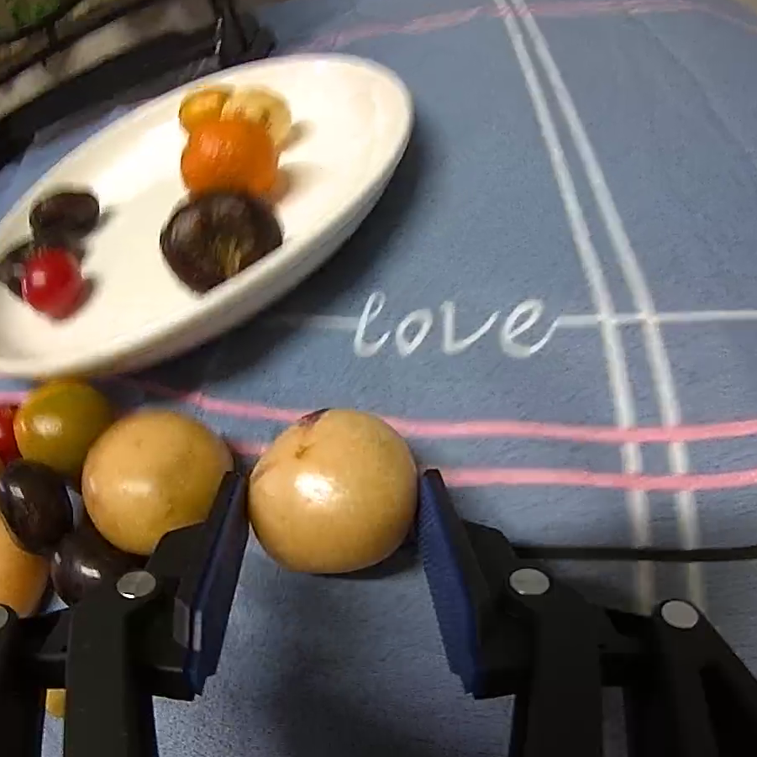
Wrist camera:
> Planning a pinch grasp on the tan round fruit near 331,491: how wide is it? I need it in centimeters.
About 3.9 centimeters.
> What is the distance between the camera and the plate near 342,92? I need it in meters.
It's 0.260 meters away.
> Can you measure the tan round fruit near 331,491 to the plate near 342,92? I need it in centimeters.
Around 23.2 centimeters, point to point.
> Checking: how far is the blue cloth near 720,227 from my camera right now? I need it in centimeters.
About 14.3 centimeters from the camera.
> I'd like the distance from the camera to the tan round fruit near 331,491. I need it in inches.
It's roughly 4.2 inches from the lens.
